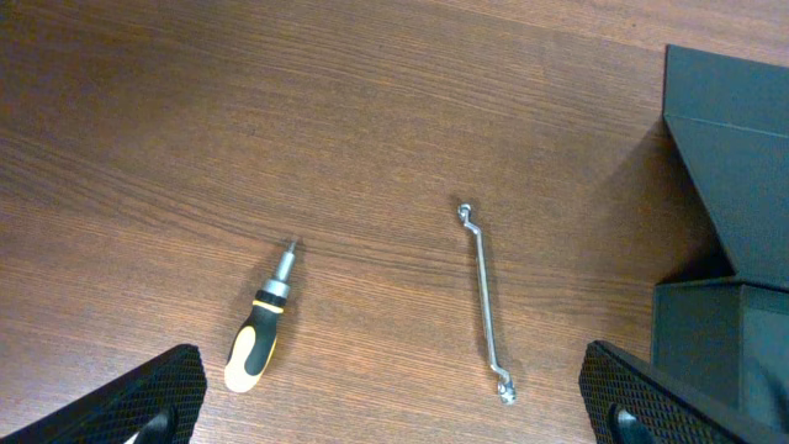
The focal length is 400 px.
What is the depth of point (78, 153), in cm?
35.0
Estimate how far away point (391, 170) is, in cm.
36.0
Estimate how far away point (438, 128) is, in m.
0.370
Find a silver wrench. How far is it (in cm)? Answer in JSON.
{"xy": [464, 210], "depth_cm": 34.2}
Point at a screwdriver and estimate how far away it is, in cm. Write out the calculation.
Pixel: (255, 337)
Opposite edges: (237, 391), (289, 243)
Span in the image = √((289 - 237)² + (391 - 243)²) = 157 px
True span ≈ 11.9 cm
Depth = focal length · true span / span in the image = 400 · 11.9 / 157 = 30.3 cm
